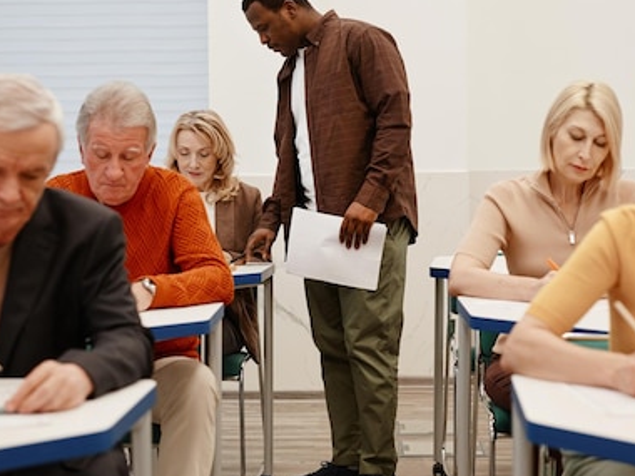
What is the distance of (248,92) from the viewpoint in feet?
19.4

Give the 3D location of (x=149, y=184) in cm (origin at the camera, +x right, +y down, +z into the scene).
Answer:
(-46, -15, 326)

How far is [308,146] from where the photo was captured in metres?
4.21

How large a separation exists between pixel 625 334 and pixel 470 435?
1.12m

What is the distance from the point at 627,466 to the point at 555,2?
14.9 feet

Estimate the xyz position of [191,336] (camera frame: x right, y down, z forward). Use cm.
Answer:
(-31, 24, 294)

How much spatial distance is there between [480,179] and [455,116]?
0.39 metres

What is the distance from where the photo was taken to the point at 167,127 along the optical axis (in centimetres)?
681

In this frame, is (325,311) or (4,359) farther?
(325,311)

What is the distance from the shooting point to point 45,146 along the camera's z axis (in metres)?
2.05

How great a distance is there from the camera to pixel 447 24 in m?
6.05

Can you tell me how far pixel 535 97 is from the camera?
20.6ft

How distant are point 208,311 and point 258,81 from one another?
3.07 m

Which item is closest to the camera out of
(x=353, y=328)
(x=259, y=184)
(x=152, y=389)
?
(x=152, y=389)

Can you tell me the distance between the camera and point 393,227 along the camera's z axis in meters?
4.10

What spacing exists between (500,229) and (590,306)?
1197 mm

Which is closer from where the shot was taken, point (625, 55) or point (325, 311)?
point (325, 311)

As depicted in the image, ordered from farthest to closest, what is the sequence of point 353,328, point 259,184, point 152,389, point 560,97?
point 259,184 → point 353,328 → point 560,97 → point 152,389

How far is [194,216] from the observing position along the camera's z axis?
3274 mm

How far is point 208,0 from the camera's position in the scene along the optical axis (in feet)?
20.1

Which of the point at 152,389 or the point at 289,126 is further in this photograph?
the point at 289,126

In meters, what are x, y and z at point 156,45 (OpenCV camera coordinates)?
(-0.92, -1.10, 6.82)

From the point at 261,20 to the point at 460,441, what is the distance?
5.21 ft
